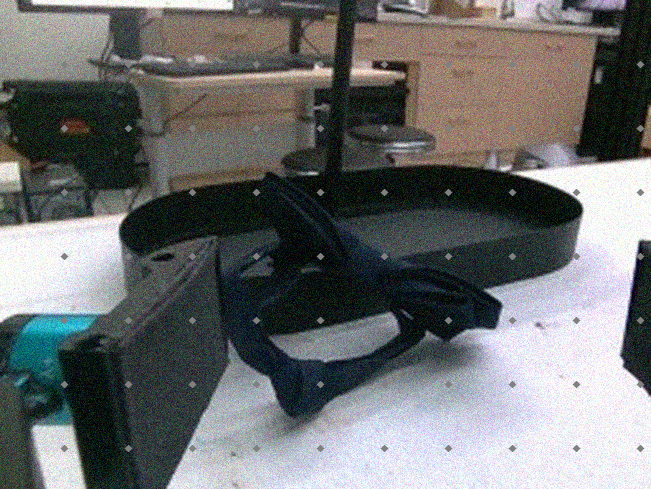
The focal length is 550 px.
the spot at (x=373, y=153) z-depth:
1614 mm
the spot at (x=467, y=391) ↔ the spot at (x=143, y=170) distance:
2819 mm
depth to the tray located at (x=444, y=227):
397 mm
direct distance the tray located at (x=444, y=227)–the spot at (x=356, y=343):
171 mm
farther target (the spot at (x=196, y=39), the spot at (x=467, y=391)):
the spot at (x=196, y=39)
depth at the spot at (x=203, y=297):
94 mm
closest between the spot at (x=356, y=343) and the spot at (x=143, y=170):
the spot at (x=356, y=343)
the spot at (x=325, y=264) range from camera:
244 mm
